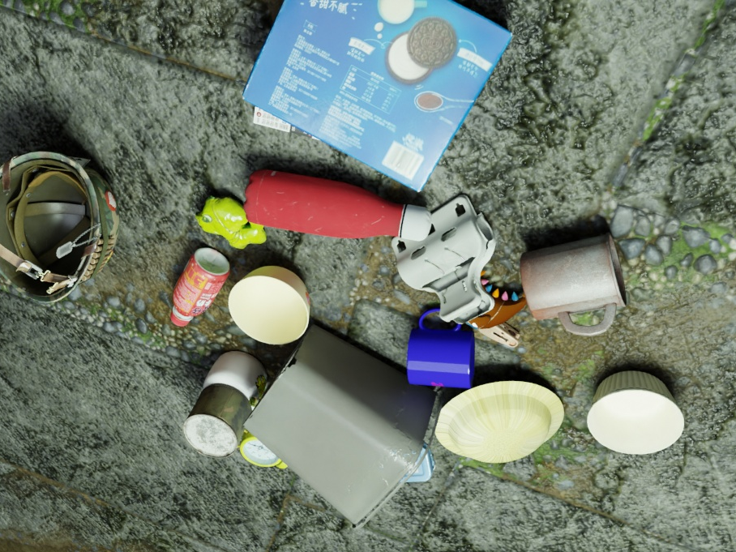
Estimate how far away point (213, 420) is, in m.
1.121
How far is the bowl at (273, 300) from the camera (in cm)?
107.2
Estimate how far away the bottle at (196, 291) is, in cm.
112.3
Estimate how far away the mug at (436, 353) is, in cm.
103.9
